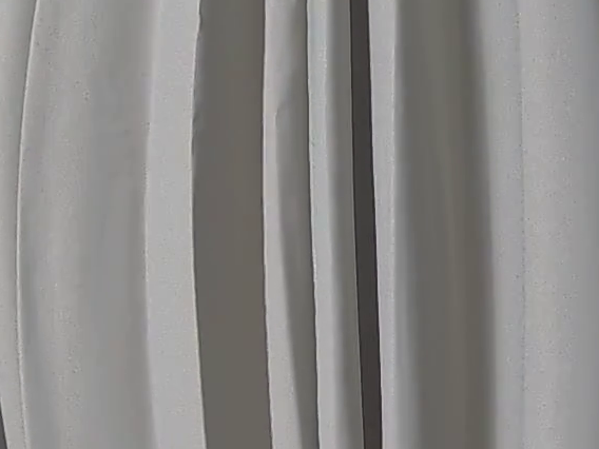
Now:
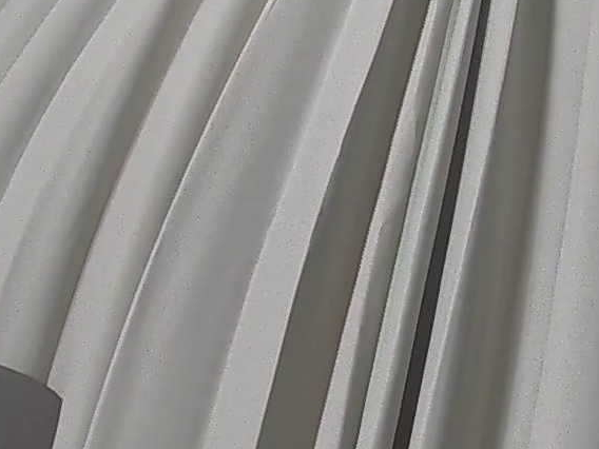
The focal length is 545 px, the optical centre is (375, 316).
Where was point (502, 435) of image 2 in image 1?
[490, 337]
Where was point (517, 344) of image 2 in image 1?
[486, 220]
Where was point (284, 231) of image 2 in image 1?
[163, 145]
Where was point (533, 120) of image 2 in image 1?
out of view
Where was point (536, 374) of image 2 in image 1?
[517, 258]
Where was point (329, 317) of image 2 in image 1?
[245, 246]
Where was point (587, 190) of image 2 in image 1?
out of view
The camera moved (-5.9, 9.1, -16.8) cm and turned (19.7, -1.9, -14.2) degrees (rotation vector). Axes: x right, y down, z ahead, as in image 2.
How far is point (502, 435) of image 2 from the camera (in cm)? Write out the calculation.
In image 1: (490, 337)
Lens distortion: small
Without the rotation = (490, 337) rotated by (-19.7, 1.9, 14.2) degrees = (486, 568)
Shift in y = 568 - 435 = 133 px
Pixels from centre = 568 - 316 = 252 px
Depth = (focal length * move down - pixels from centre * move ahead) / shift = (545 * 9.1 - 252 * (-16.8)) / 133 = (4959.5 - (-4233.6)) / 133 = 9193.1 / 133 = 69.1 cm
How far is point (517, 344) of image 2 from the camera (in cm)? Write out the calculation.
In image 1: (486, 220)
Lens distortion: small
Without the rotation = (486, 220) rotated by (-19.7, 1.9, 14.2) degrees = (503, 441)
Shift in y = 441 - 344 = 97 px
Pixels from centre = 441 - 316 = 125 px
Depth = (focal length * move down - pixels from centre * move ahead) / shift = (545 * 9.1 - 125 * (-16.8)) / 97 = (4959.5 - (-2100)) / 97 = 7059.5 / 97 = 72.8 cm
